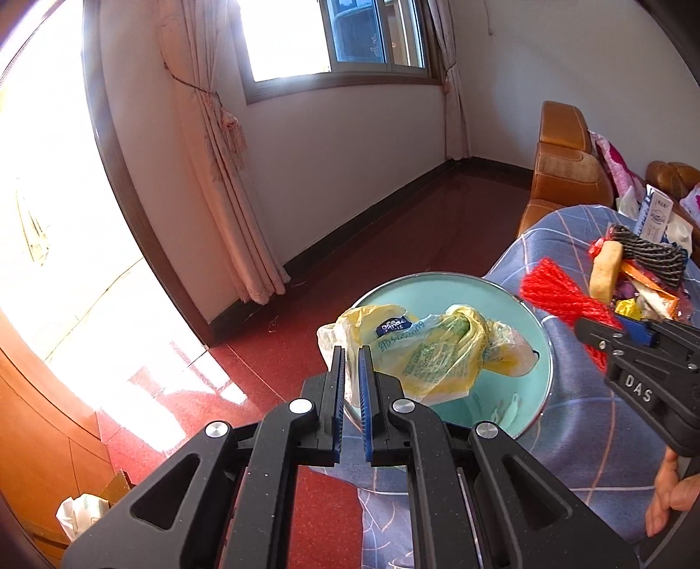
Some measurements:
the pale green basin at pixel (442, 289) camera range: 31.8 cm.
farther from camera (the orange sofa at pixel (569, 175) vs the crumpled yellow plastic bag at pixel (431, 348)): The orange sofa.
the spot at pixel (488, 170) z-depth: 225.2 cm.
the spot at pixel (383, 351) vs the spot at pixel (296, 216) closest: The spot at pixel (383, 351).
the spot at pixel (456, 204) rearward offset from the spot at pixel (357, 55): 62.8 cm.
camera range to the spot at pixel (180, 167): 69.4 cm.
